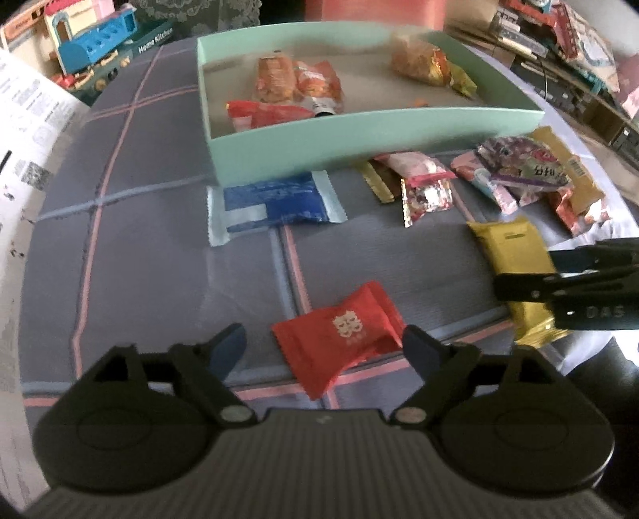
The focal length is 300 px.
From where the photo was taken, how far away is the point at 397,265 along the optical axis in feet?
0.67

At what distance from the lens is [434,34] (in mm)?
363

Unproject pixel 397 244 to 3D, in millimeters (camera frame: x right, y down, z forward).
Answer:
(55, -8, 211)

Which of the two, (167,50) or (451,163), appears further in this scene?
(167,50)

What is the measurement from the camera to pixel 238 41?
11.75 inches

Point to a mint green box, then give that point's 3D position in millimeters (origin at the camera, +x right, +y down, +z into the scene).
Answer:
[360,134], at (29, -95, 217)

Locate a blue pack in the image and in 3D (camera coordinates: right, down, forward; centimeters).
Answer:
(276, 204), at (-3.3, -3.7, 20.6)

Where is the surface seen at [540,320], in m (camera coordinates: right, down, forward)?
(0.151, 0.045, 0.161)

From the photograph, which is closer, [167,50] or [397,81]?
[397,81]

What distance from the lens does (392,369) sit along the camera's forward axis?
16.5 cm

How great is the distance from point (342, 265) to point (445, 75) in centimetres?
30.8

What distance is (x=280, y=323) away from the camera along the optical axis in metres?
0.17

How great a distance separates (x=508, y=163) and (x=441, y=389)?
0.24 meters

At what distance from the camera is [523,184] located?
223 millimetres

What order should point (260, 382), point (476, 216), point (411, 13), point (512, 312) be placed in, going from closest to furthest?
1. point (260, 382)
2. point (512, 312)
3. point (476, 216)
4. point (411, 13)

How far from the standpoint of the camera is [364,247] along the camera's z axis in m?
0.21

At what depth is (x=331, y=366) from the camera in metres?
0.15

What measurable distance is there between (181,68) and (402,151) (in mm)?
350

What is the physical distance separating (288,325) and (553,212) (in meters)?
0.30

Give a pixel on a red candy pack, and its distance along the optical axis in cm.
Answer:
(340, 333), 16.1 cm
